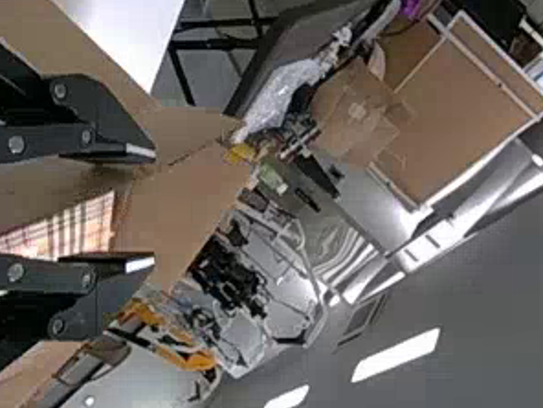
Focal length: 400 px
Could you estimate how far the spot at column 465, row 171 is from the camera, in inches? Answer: 117.6 in
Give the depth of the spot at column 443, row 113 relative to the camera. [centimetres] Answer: 284.0 cm
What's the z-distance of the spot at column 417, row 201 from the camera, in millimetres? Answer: 3343 mm
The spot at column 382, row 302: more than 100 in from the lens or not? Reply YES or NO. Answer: YES
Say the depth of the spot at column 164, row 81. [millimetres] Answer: 2303 mm
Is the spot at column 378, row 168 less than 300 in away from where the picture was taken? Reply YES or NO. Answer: YES
